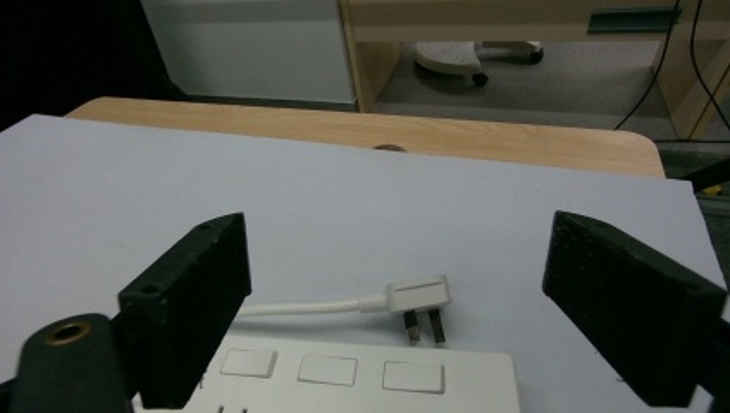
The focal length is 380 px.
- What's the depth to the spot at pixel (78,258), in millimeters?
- Around 316 millimeters.
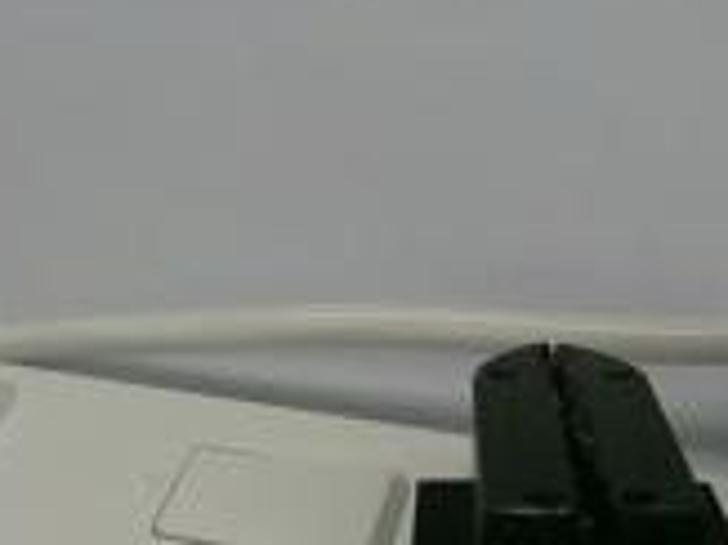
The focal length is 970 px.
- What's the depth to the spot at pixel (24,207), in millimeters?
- Around 213 millimeters.
